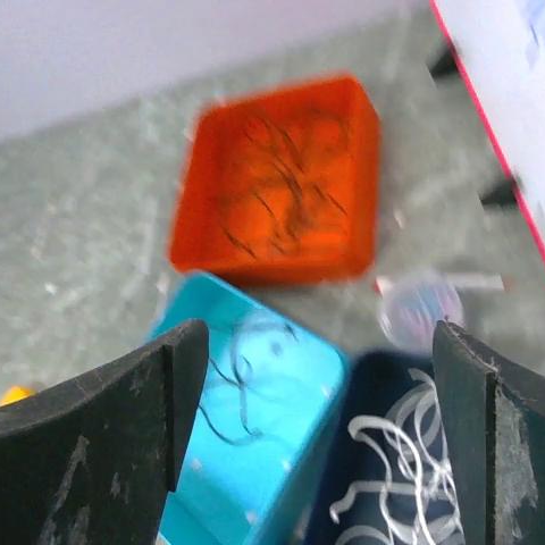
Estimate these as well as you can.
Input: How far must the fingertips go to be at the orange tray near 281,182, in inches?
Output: 14.8
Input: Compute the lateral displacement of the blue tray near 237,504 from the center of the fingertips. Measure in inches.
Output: 3.0 left
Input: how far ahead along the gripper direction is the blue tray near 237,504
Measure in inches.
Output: 1.2
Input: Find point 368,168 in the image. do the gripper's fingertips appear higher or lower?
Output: lower
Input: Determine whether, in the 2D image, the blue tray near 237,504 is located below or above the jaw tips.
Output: below
